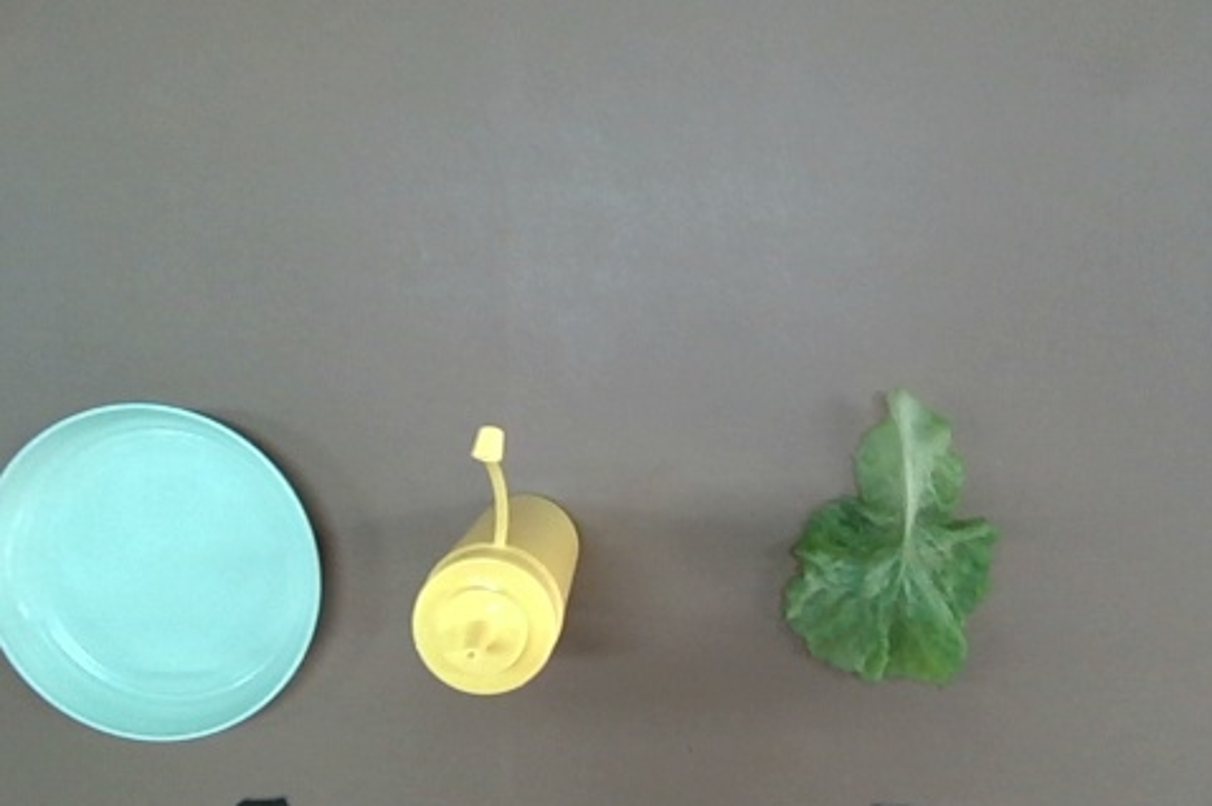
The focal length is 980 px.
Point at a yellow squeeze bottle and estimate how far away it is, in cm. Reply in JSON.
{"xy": [488, 614], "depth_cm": 41.5}
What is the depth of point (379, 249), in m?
0.56
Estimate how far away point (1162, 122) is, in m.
0.55
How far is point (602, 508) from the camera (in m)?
0.58
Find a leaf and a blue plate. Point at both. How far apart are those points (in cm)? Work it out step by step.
Leaf: at (883, 594), depth ≈ 56.9 cm
Blue plate: at (150, 571), depth ≈ 57.9 cm
Gap across the image ≈ 43.2 cm
Depth gap = 57.9 - 56.9 = 1.0 cm
Distance = √(gap across the image² + depth gap²) = √(43.2² + 1.0²) = 43.2 cm
